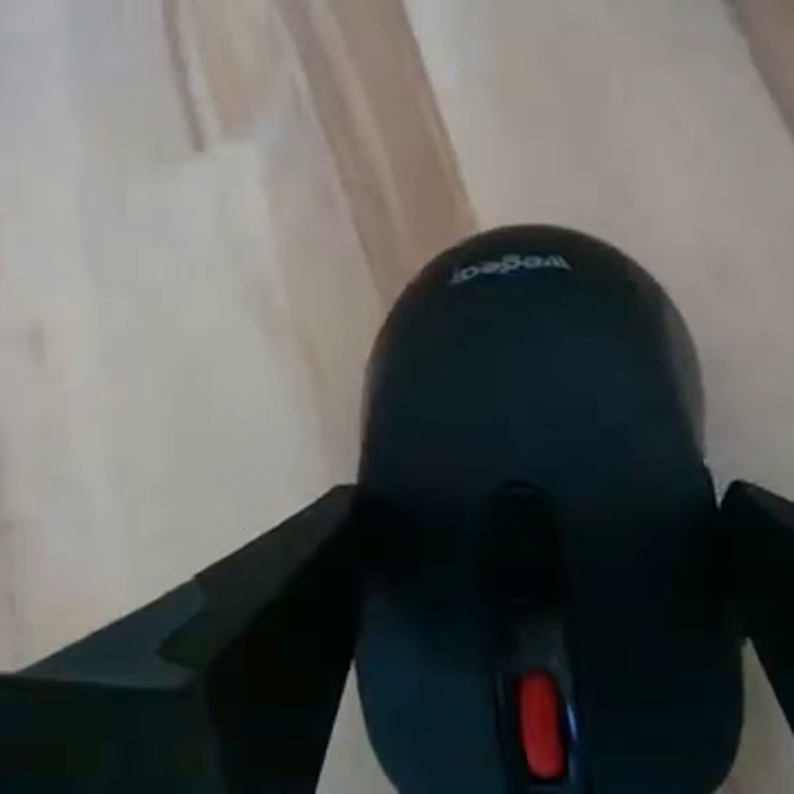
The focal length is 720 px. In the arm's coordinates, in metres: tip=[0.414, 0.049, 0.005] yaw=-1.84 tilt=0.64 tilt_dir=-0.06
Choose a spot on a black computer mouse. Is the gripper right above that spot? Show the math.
Black computer mouse: at (537, 486)
Where the gripper would land: (551, 518)
Gap right in the image: about -0.001 m
Gap up in the image: about 0.002 m
Image right, in the arm's axes = (cos(yaw), sin(yaw)) = (cos(-1.84), sin(-1.84)) = (-0.266, -0.964)
Image up, in the arm's axes = (-sin(yaw), cos(yaw)) = (0.964, -0.266)
Move = gap right * image right + gap up * image up = -0.001 * (-0.266, -0.964) + 0.002 * (0.964, -0.266) = (0.002, 0.000) m
Target = tip + move = (0.414, 0.049) + (0.002, 0.000) = (0.416, 0.049) m
Length of the move = sqrt(0.002^2 + 0.000^2) = 0.002 m
Lined up (within 0.02 m)? 0.002 < 0.02, so yes
